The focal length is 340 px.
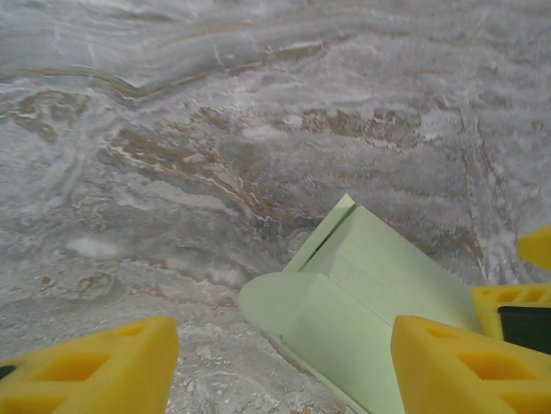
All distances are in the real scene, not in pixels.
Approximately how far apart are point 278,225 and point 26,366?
203 mm

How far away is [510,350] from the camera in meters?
0.069

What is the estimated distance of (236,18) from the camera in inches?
13.26

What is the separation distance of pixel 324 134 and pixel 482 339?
246 mm

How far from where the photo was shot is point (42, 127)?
25.7 centimetres

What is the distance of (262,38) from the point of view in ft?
1.092

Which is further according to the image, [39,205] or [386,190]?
[386,190]

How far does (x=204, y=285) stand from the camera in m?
0.234

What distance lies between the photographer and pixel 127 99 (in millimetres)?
279

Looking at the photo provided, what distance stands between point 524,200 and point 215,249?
287mm

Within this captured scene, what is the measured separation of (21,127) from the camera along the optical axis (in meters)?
0.254

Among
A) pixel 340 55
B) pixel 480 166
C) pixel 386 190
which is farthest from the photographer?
pixel 340 55

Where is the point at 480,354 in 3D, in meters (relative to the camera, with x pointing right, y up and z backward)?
(0.042, -0.030, -0.069)

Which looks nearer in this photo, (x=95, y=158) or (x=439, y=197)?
(x=95, y=158)

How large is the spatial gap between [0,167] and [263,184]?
19.0 cm

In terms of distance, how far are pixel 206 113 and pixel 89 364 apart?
0.805ft

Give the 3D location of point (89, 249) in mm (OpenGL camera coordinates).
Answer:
(-130, -29, -229)

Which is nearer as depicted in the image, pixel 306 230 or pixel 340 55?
pixel 306 230

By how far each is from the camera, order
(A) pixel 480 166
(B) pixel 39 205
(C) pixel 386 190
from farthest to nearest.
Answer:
(A) pixel 480 166, (C) pixel 386 190, (B) pixel 39 205

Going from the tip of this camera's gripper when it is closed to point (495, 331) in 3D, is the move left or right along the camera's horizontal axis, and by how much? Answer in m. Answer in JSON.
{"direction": "right", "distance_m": 0.095}

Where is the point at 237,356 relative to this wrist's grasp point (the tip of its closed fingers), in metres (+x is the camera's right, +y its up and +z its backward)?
(-0.029, -0.062, -0.127)

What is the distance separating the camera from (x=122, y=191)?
249 mm

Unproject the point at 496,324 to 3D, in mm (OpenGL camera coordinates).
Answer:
(96, -52, -148)

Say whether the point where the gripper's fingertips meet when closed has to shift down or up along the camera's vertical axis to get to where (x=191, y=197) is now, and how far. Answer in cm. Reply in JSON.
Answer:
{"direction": "up", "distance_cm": 4.2}

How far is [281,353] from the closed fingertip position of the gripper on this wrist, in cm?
14.7

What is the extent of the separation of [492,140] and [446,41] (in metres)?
0.132

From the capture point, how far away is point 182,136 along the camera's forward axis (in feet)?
0.903
